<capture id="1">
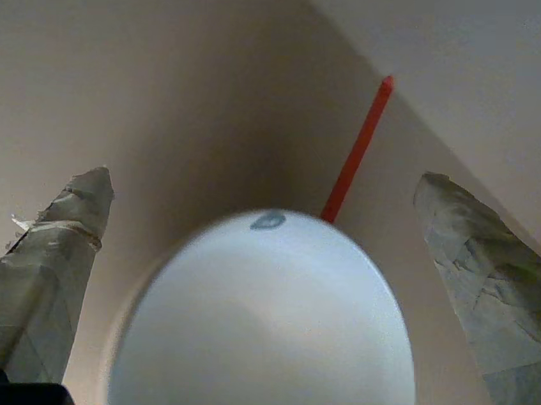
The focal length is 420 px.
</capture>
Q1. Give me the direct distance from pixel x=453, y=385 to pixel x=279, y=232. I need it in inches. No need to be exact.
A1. approximately 8 in

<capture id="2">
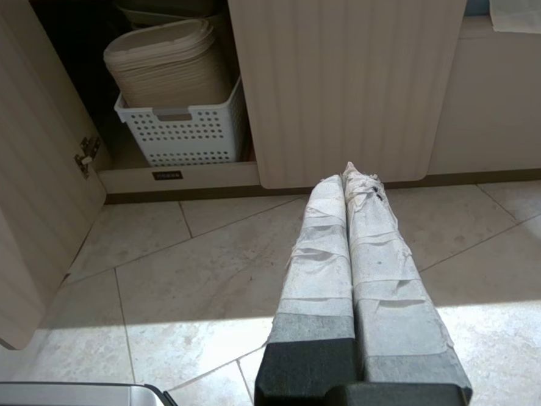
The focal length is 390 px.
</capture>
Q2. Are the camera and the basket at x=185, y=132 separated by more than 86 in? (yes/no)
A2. no

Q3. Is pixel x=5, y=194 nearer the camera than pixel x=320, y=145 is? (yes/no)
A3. yes

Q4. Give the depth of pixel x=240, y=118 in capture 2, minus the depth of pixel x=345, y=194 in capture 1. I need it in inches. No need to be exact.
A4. 27 in

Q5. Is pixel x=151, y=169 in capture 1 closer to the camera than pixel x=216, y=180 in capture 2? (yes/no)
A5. yes

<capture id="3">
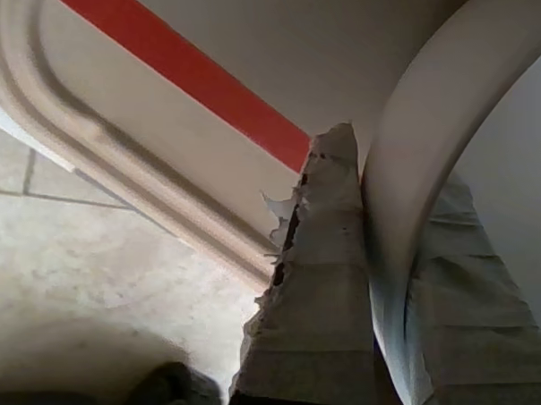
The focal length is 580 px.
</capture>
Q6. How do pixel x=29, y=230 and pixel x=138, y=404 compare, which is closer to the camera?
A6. pixel x=29, y=230

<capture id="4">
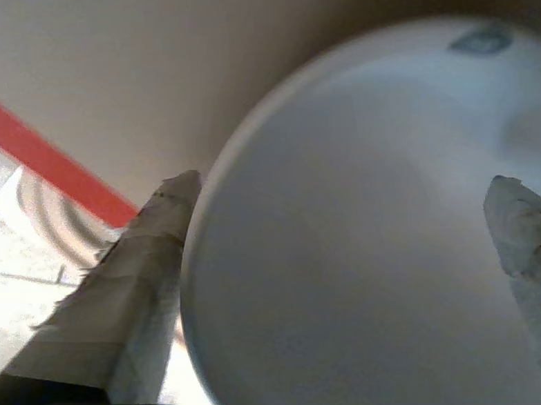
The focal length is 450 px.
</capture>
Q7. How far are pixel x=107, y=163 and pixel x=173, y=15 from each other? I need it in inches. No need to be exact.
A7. approximately 2 in

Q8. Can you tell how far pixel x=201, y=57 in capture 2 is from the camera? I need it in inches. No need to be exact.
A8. approximately 32 in

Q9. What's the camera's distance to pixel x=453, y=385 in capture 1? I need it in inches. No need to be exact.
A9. approximately 11 in

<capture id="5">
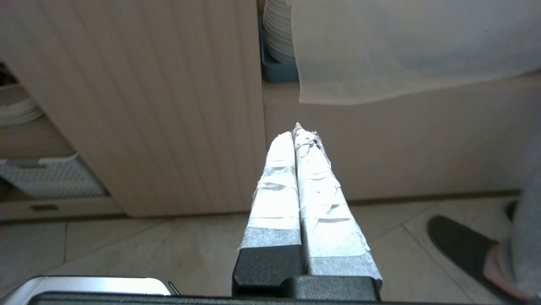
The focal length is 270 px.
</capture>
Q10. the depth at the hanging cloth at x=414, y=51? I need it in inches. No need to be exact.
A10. approximately 20 in

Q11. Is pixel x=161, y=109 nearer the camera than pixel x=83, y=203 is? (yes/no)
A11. yes

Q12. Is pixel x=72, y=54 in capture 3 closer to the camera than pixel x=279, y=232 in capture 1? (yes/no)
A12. no

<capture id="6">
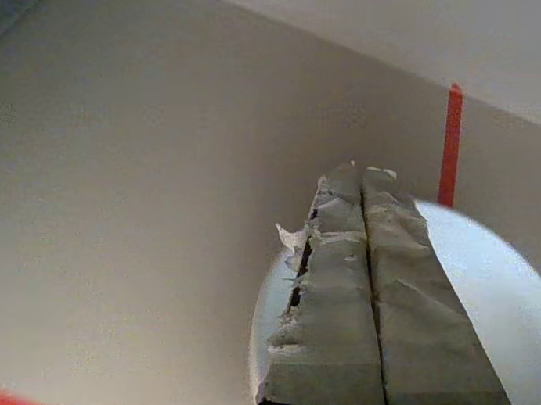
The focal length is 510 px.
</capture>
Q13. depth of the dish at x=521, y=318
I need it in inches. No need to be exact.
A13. approximately 7 in

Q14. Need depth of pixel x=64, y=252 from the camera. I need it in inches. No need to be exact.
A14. approximately 9 in

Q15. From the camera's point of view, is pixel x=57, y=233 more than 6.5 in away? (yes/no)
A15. yes

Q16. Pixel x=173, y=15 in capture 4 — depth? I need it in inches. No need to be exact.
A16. approximately 5 in

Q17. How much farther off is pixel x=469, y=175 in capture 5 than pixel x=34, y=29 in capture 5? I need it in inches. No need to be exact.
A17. approximately 14 in

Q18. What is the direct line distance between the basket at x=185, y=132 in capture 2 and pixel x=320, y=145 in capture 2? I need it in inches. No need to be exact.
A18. approximately 12 in

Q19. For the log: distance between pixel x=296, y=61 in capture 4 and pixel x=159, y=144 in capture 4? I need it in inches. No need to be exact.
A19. approximately 2 in

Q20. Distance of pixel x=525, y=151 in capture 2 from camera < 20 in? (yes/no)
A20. no

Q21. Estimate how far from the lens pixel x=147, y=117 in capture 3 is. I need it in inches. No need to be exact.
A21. approximately 9 in

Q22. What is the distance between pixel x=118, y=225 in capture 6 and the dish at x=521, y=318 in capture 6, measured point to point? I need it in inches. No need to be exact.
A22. approximately 7 in

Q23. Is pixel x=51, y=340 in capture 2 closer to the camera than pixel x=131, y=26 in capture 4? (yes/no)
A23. no

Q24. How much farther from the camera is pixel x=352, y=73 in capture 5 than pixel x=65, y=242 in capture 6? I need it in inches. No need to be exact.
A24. 12 in

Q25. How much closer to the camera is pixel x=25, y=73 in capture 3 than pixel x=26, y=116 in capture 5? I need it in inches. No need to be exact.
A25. 14 in

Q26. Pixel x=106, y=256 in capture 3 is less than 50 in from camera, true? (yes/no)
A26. yes

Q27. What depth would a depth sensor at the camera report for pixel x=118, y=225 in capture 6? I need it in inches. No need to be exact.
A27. approximately 9 in

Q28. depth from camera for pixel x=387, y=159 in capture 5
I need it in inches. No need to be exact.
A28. approximately 26 in

